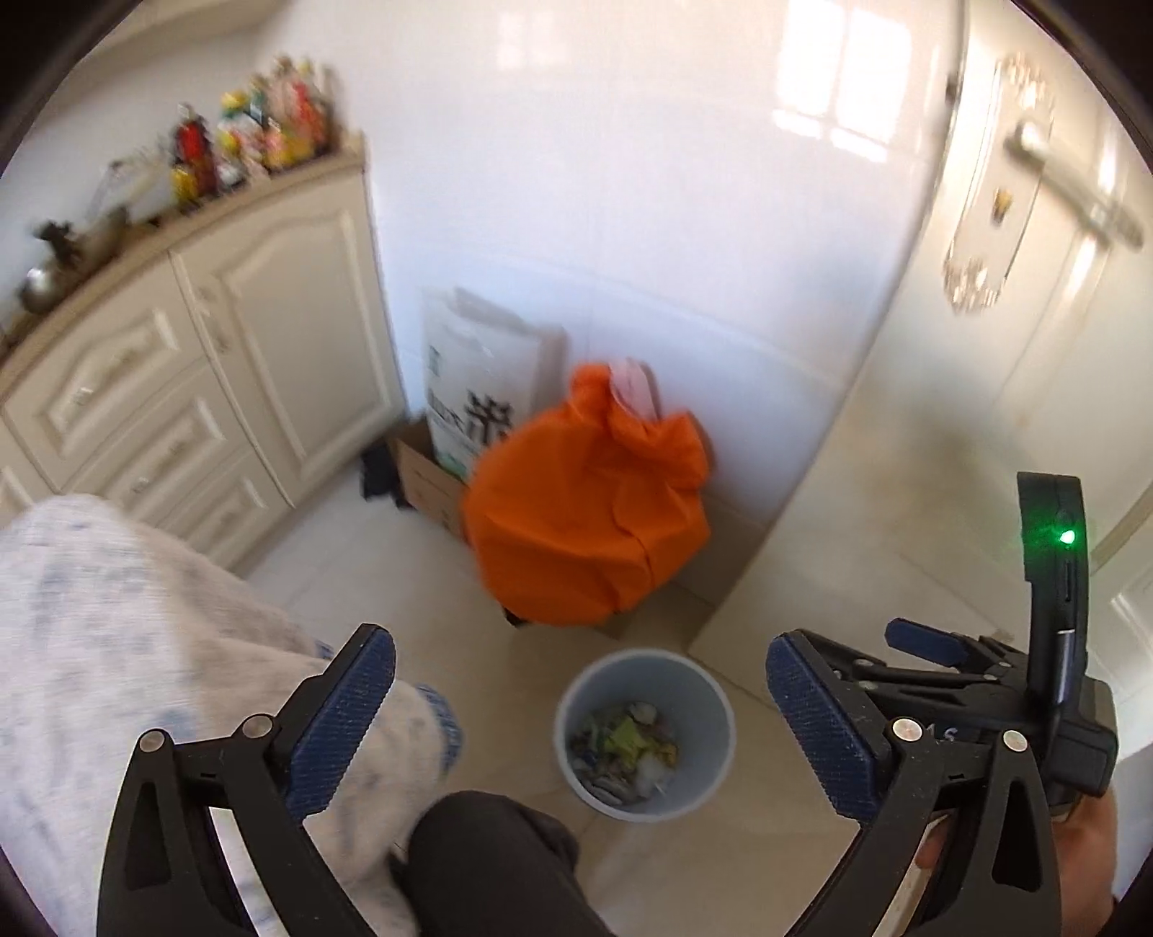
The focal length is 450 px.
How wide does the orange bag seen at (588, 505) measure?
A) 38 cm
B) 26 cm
A
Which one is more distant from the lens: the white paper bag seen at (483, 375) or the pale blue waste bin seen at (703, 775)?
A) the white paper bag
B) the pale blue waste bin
A
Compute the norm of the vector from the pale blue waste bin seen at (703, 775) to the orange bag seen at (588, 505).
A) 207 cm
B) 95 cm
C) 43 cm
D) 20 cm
C
